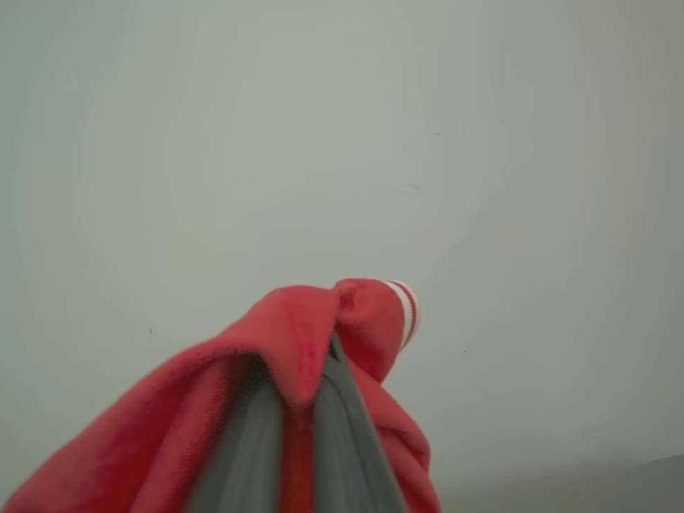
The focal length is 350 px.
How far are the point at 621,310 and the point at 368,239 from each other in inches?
22.26

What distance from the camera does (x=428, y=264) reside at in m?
0.63

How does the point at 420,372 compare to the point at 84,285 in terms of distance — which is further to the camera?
the point at 420,372

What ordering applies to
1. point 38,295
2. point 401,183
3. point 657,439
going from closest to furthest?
point 38,295
point 401,183
point 657,439

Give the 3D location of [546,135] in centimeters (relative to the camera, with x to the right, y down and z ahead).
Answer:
(37.1, -22.0, 68.4)

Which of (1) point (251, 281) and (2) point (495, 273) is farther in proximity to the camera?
(2) point (495, 273)

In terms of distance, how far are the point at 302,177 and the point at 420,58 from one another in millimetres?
290

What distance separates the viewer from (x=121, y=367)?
18.72 inches

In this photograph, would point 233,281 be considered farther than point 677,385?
No

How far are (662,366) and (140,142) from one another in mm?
1098

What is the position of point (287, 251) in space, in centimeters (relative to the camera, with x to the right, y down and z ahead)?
(-9.2, -0.7, 55.9)

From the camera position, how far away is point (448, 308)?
2.090 ft

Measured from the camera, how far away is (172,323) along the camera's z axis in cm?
50.1

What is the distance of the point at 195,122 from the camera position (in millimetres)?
517

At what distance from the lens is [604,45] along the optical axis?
2.292 feet

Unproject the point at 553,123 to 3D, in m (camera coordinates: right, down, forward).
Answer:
(0.381, -0.241, 0.682)

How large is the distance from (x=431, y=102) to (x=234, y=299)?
47.1cm

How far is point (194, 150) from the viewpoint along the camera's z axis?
0.52 meters

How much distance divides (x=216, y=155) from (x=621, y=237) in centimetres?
79.7

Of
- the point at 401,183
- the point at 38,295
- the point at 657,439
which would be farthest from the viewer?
the point at 657,439

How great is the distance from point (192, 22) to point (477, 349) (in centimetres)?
72.1

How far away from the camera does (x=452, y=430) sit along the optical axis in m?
0.64

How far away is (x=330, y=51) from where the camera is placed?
57.8cm
